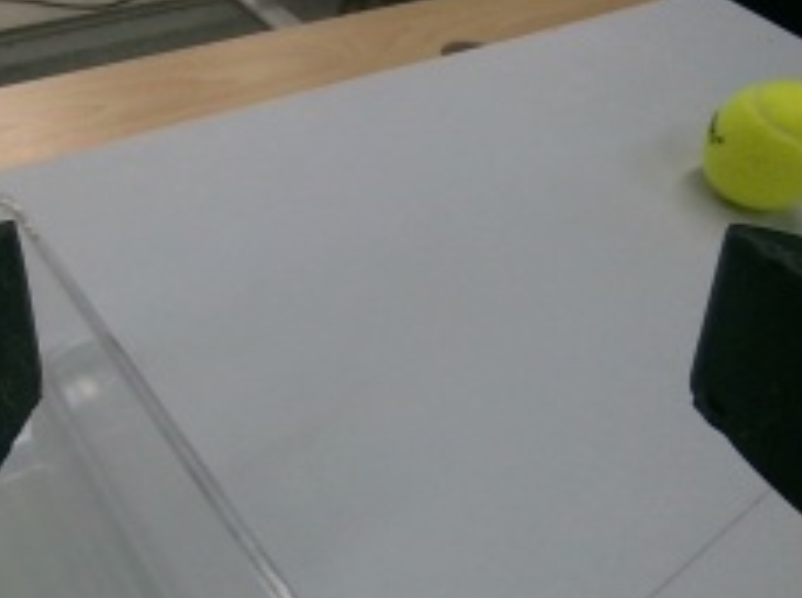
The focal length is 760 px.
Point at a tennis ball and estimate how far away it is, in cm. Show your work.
Position in the image: (779, 124)
Endpoints: (777, 78), (777, 208)
Span in pixels = 208 - 78 = 130 px
True span ≈ 6.5 cm
Depth = focal length · true span / span in pixels = 760 · 6.5 / 130 = 38.0 cm
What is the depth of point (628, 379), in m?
0.310
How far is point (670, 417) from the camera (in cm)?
29.9
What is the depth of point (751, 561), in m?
0.259
